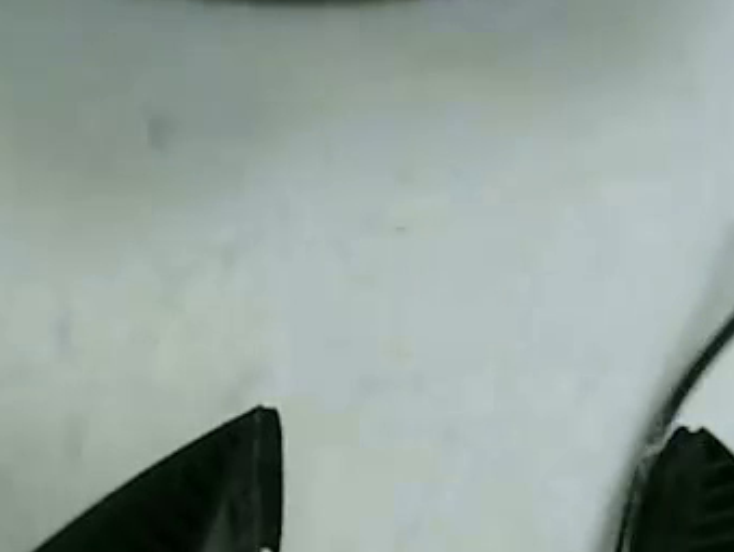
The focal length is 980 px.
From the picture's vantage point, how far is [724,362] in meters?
0.26

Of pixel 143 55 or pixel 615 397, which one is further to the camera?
pixel 143 55

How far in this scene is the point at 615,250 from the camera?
0.28 metres

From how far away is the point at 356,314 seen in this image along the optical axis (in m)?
0.27

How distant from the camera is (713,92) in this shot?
313mm

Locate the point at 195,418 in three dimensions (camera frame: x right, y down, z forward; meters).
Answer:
(-0.044, 0.036, 0.248)

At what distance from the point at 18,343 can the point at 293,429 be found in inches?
3.11

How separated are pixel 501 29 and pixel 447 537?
17.0 centimetres

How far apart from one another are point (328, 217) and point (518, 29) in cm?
9.6

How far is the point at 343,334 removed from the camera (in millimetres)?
263

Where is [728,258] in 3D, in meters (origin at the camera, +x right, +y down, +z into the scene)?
(0.100, -0.005, 0.280)

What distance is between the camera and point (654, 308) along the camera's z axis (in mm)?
270

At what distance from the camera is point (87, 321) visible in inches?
10.38

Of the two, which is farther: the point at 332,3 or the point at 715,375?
the point at 332,3

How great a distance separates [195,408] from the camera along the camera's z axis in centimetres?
25.0

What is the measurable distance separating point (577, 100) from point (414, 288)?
0.09 m

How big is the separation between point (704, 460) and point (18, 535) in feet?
0.55

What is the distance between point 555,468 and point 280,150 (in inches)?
4.82

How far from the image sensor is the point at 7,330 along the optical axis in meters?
0.26

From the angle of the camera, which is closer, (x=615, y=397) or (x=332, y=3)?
(x=615, y=397)

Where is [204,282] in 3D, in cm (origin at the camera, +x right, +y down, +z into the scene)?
(-4.5, 0.2, 27.1)
